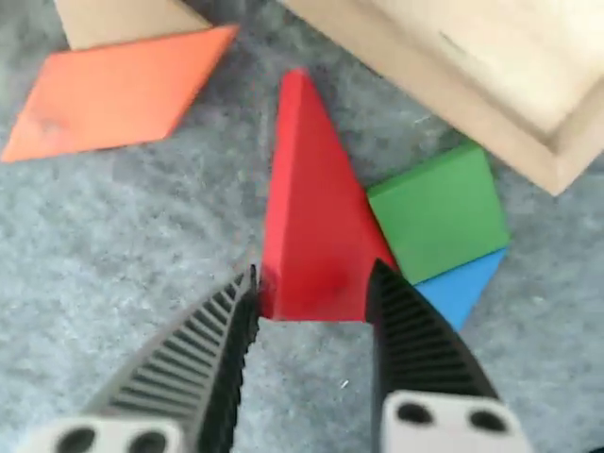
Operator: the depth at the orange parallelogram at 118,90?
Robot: Roughly 11.3 cm.
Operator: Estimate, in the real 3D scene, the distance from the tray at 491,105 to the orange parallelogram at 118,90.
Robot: Close to 10.5 cm.
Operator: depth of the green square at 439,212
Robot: Somewhere near 13.3 cm.
